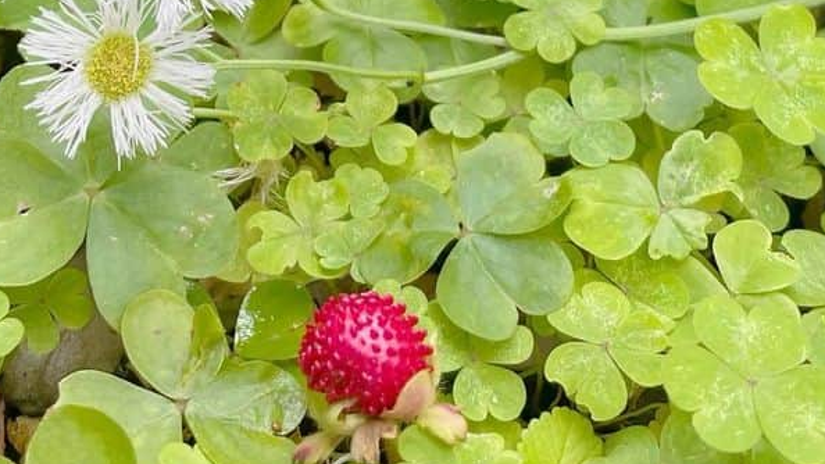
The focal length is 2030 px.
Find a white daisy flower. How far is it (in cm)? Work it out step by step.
Pixel: (114, 74)
Edge pixels: (21, 49), (204, 95)
Span in the image = √((204 − 21)² + (95 − 49)²) = 189 px
Real span ≈ 2.0 cm
Distance from the camera = focal length × real span ÷ span in the image = 2030 × 2.0 ÷ 189 = 21.5 cm
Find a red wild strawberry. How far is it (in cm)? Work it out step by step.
Pixel: (363, 350)
Edge pixels: (297, 354), (429, 345)
Span in the image = √((429 − 297)² + (354 − 345)²) = 132 px
Real span ≈ 1.3 cm
Distance from the camera = focal length × real span ÷ span in the image = 2030 × 1.3 ÷ 132 = 20.0 cm
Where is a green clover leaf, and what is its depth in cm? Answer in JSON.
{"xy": [86, 204], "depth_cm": 21.5}
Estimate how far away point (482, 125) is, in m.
0.23
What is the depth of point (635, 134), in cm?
23.0
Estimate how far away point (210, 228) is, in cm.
21.2
